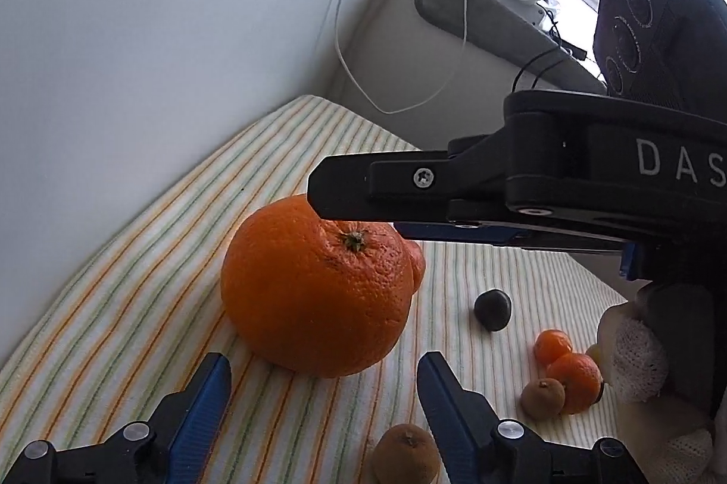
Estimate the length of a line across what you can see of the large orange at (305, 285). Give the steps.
Physical size ≈ 6.9 cm
Edges: (224, 258), (406, 319)
Size in pixels = sqrt((406 - 224)^2 + (319 - 258)^2) = 192 px
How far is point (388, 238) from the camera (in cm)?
13.4
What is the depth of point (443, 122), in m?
0.467
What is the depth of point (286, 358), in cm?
12.5
